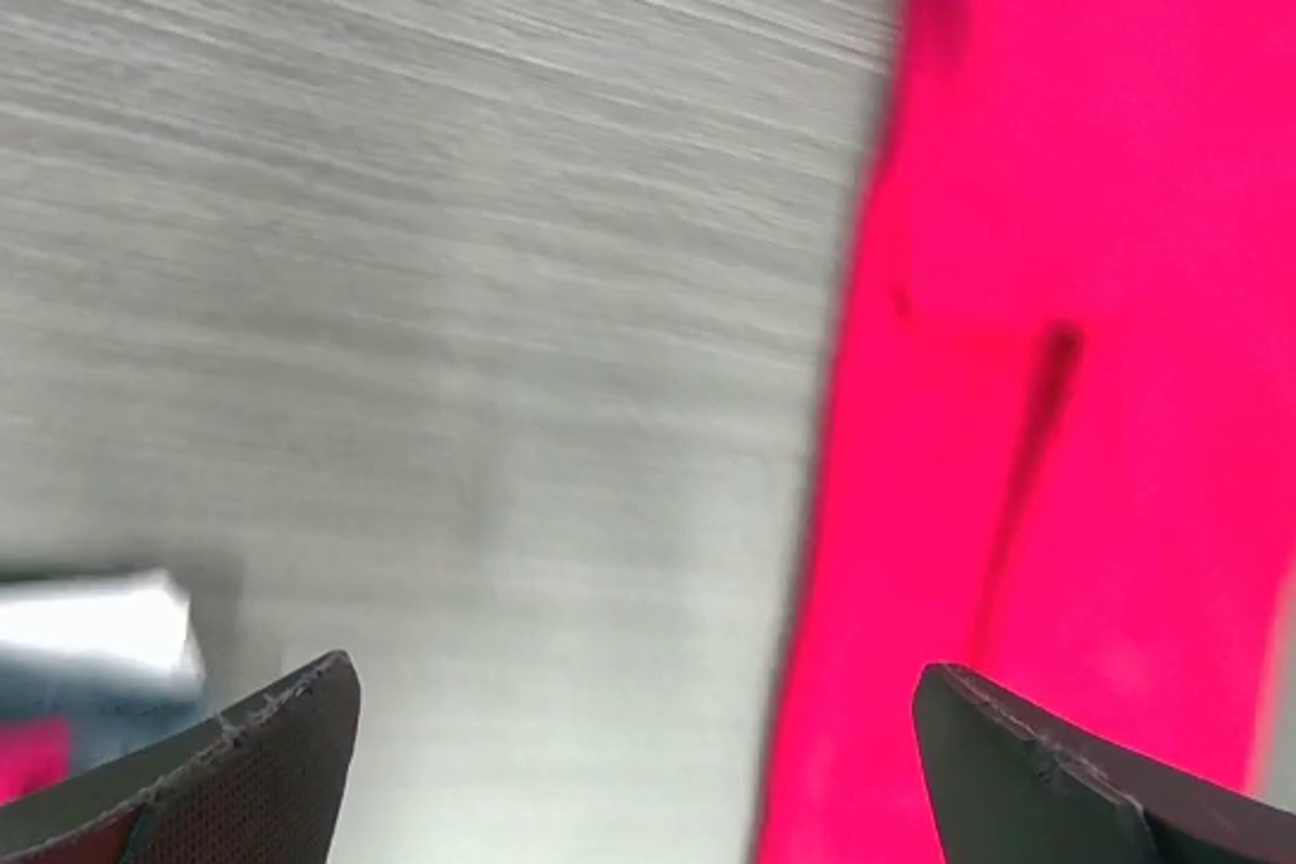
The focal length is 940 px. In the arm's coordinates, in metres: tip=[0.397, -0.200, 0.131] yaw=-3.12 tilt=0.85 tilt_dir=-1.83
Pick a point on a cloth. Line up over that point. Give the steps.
Cloth: pixel (1089, 442)
Spot straight below the gripper: (522, 607)
Error right in the image ≈ 0.180 m
Error up in the image ≈ 0.049 m
Image right, in the arm's axes = (cos(yaw), sin(yaw)) = (cos(-3.12), sin(-3.12)) = (-1.000, -0.022)
Image up, in the arm's axes = (-sin(yaw), cos(yaw)) = (0.022, -1.000)
Move = error right * image right + error up * image up = 0.180 * (-1.000, -0.022) + 0.049 * (0.022, -1.000) = (-0.179, -0.053) m
New position = tip + move = (0.397, -0.200) + (-0.179, -0.053) = (0.218, -0.253) m
Distance to move = sqrt((-0.179)^2 + (-0.053)^2) = 0.187 m
Already lined up (within 0.02 m)? 0.187 >= 0.02, so no
